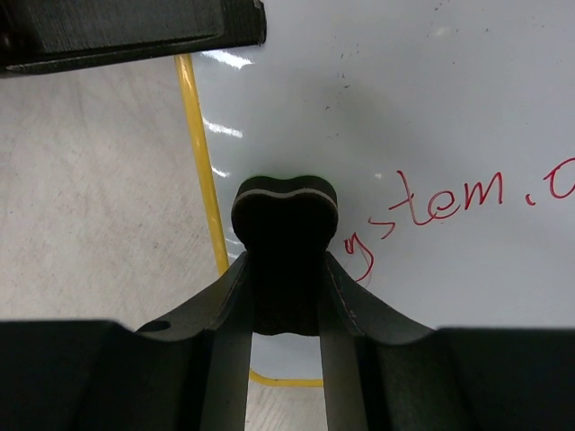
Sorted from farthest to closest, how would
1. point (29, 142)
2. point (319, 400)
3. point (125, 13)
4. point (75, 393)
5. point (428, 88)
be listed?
point (29, 142) → point (319, 400) → point (428, 88) → point (125, 13) → point (75, 393)

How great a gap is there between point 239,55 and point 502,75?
0.092m

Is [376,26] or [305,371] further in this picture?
[305,371]

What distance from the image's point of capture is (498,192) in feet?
0.472

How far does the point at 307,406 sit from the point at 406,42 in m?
0.213

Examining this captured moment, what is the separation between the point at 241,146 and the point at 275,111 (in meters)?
0.018

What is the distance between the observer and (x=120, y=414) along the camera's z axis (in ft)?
0.118

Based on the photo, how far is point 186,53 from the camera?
0.369 ft

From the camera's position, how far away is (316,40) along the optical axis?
11.5 centimetres

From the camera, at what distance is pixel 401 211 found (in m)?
0.151

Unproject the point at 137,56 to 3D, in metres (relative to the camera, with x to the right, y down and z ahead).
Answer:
(-0.049, -0.054, 0.109)

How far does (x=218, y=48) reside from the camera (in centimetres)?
11.3

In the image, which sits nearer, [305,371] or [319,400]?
[305,371]

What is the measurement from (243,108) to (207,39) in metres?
0.025

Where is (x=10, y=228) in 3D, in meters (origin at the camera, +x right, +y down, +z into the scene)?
(-0.203, 0.000, 0.249)

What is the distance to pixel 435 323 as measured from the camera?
18.8 cm

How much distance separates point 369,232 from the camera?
15.5 centimetres

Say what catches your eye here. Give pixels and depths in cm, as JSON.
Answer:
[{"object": "whiteboard", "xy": [431, 99], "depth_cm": 12.7}, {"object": "black eraser", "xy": [285, 211], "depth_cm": 13.8}]
